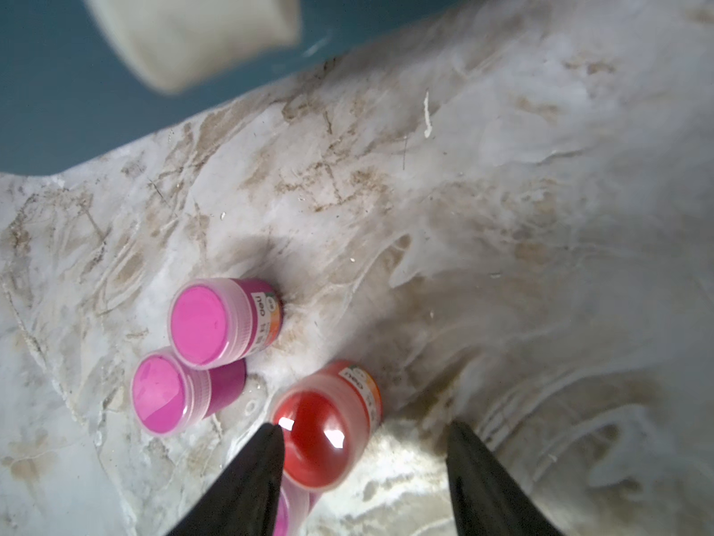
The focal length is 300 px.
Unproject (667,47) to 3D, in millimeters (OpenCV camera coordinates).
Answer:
(105, -70, 98)

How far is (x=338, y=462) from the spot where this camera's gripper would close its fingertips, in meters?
0.01

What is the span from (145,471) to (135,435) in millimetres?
19

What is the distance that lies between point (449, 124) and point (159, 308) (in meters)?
0.18

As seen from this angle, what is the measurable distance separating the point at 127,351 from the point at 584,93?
0.25 m

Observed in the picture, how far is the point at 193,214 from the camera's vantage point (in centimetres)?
16.8

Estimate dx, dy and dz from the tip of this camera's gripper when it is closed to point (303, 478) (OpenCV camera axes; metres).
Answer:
(-0.020, 0.011, 0.000)

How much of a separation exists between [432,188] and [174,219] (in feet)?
0.47

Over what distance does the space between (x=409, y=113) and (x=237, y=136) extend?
0.298ft

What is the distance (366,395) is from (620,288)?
9.6 cm

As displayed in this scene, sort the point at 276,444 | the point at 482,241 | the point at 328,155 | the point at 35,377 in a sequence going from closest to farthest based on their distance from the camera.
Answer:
1. the point at 276,444
2. the point at 482,241
3. the point at 328,155
4. the point at 35,377

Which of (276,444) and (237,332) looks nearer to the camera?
(276,444)

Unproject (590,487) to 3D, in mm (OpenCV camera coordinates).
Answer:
(81, 71, 102)

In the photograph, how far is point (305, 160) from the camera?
5.69 inches

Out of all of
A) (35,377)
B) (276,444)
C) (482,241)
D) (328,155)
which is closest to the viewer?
(276,444)

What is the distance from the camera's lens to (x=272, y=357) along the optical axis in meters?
0.15

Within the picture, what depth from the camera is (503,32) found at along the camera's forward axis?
11.5 centimetres

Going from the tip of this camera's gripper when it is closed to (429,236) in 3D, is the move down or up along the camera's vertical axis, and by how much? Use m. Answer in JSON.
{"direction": "up", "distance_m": 0.062}

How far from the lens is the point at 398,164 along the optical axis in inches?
5.07

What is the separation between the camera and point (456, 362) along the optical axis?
0.12 m

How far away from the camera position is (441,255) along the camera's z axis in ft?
0.40

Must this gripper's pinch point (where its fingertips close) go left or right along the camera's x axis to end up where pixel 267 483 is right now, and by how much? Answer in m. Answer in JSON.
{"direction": "left", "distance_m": 0.028}

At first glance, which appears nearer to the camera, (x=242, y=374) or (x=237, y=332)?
(x=237, y=332)

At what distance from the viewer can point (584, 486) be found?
10.2cm

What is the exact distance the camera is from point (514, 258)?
112mm

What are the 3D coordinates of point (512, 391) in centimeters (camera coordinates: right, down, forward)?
(5.8, 4.3, 11.1)

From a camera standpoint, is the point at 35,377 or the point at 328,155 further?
the point at 35,377
